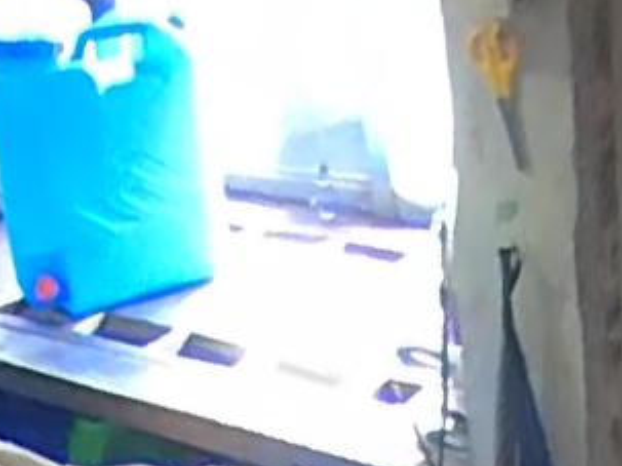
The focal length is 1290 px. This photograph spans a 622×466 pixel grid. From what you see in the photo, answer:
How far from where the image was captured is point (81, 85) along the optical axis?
1818 mm

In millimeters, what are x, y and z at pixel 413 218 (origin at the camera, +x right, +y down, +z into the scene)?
(161, -23, 2015)

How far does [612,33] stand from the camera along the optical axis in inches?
40.86

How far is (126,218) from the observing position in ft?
6.32

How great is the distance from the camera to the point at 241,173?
7.656ft

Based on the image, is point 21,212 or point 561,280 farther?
point 21,212

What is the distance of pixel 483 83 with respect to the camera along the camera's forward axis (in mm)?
1161

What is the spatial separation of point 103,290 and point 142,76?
32.6 centimetres

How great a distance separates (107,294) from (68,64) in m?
0.35

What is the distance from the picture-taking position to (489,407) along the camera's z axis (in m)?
1.32

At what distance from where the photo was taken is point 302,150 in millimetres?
2221

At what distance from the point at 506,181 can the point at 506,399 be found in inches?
9.19

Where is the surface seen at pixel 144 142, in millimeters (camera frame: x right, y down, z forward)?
(-250, -136, 1932)

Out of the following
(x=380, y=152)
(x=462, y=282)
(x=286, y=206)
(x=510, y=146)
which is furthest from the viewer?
(x=286, y=206)

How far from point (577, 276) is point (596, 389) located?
0.501 ft

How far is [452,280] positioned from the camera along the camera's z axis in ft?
4.26

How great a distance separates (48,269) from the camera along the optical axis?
6.371 feet

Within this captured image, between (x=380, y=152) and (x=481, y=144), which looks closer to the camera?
(x=481, y=144)

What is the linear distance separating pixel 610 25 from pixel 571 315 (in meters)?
0.31

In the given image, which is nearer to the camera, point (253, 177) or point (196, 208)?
point (196, 208)

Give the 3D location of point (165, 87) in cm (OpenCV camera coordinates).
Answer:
(-21.6, -21.6, 190.5)

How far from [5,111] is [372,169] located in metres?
0.59

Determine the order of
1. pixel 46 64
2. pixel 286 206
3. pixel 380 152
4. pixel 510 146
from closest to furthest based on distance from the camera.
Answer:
1. pixel 510 146
2. pixel 46 64
3. pixel 380 152
4. pixel 286 206
